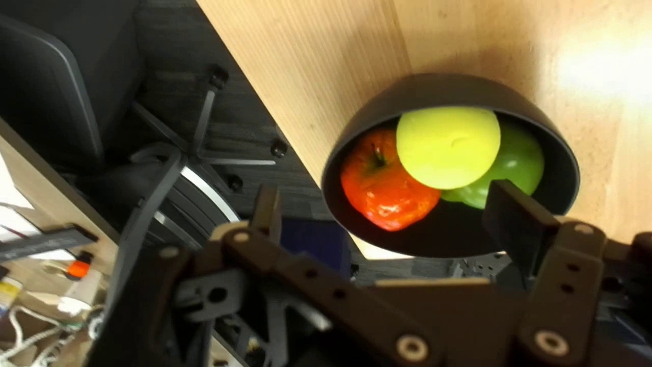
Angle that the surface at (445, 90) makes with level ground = 73°
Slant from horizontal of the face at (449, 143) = 32°
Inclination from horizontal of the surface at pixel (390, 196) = 33°
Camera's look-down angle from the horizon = 38°
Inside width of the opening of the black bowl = 16.7 centimeters
